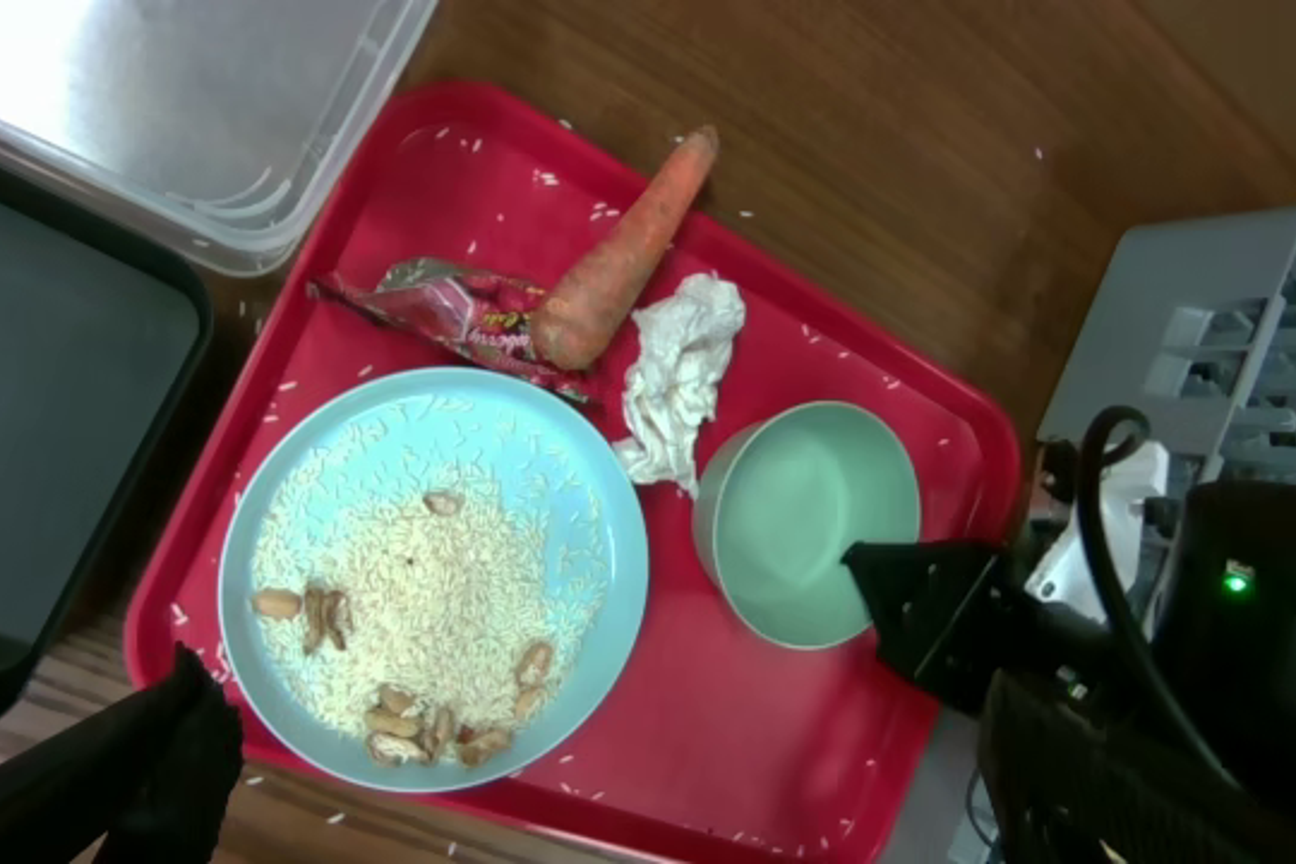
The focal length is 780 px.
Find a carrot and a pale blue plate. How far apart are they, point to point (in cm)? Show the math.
Carrot: pixel (589, 303), depth ≈ 33.7 cm
Pale blue plate: pixel (466, 411), depth ≈ 34.5 cm
Gap across the image ≈ 7.1 cm
Depth gap = 34.5 - 33.7 = 0.8 cm
Straight-line distance = √(gap across the image² + depth gap²) = √(7.1² + 0.8²) = 7.1 cm
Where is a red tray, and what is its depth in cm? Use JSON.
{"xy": [742, 754], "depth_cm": 41.5}
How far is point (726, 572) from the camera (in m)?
0.39
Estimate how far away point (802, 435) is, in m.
0.41
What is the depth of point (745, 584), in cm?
39.7
